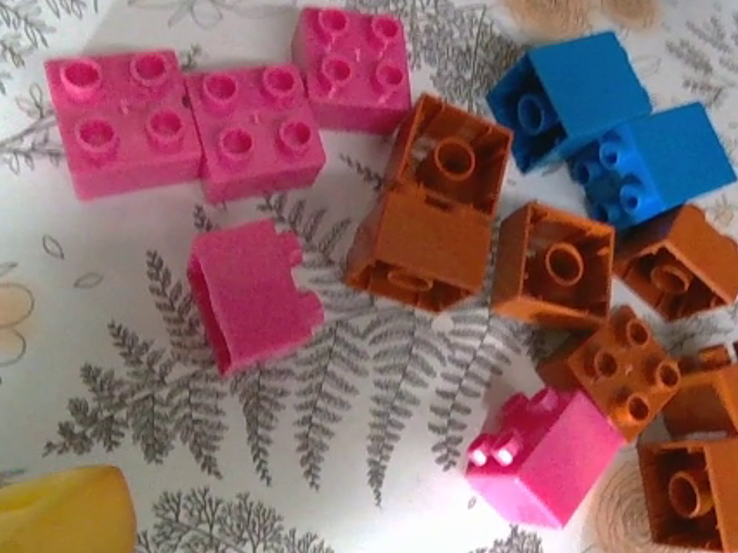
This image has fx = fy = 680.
Query: To move the orange-brown plastic brick seen at x=704, y=484 off the picture by the shortest route, should it be slid left or right?
Result: right
Query: Someone meant to say 'the left one' of the pink brick seen at x=349, y=54 and the orange-brown lego seen at x=553, y=279, as the camera sees them, but said 'the right one' by mistake. Which did they intend, the pink brick seen at x=349, y=54 or the orange-brown lego seen at x=553, y=279?
Result: the pink brick
Query: Pushing it away from the image centre, which direction does the orange-brown lego seen at x=553, y=279 go: right or left?
Result: right
Query: To nest the pink lego seen at x=534, y=470 onto the pink brick seen at x=349, y=54, which horizontal direction must the pink lego seen at x=534, y=470 move as the camera sees it: right or left?
Result: left
Query: Which side of the frame, right or left, is free of the pink lego seen at x=534, y=470?
Result: left
Query: After a quarter turn clockwise of the image, which of the pink brick seen at x=349, y=54 or the orange-brown lego seen at x=553, y=279 lies closer to the right edge?
Result: the pink brick
